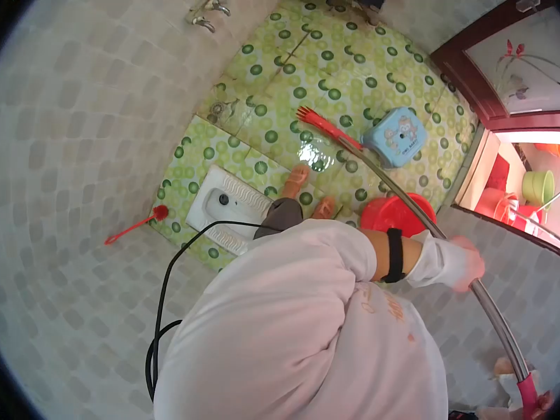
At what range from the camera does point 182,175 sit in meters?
1.243

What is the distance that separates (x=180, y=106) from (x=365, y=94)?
1.056 m

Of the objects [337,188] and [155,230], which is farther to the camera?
[155,230]

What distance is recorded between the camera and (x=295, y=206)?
2.504 ft

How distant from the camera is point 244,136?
1.169 metres

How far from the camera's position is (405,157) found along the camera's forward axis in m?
0.936

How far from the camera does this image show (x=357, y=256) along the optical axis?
0.243 m

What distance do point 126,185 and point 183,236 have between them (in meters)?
0.555

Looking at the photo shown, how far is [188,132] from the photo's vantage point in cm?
117.7

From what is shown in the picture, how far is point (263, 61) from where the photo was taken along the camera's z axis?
1.047m

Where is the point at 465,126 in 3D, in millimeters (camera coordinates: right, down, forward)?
(1261, -565, 970)

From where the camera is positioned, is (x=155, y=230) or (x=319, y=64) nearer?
(x=319, y=64)

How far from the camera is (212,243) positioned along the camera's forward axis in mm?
1338

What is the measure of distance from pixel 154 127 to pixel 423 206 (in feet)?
4.441

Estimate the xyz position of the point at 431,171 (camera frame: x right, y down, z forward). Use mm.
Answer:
(942, -236, 1081)

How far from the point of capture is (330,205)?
3.867 ft

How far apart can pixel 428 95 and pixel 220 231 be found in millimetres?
1617

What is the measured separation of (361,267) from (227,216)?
121.3 centimetres

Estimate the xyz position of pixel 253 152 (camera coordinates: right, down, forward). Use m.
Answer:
(-0.156, -0.325, 1.186)

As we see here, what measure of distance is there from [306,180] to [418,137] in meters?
0.659
